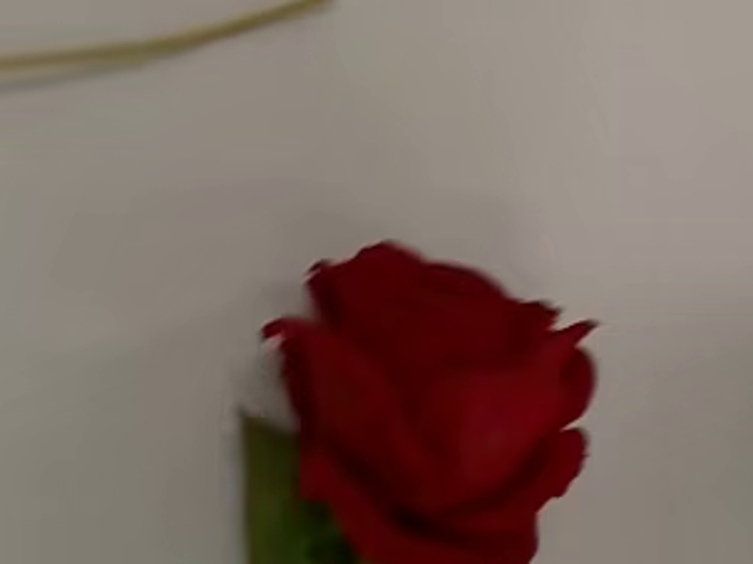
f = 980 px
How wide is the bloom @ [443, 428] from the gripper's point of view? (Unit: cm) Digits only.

7.9

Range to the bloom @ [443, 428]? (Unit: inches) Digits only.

8.6

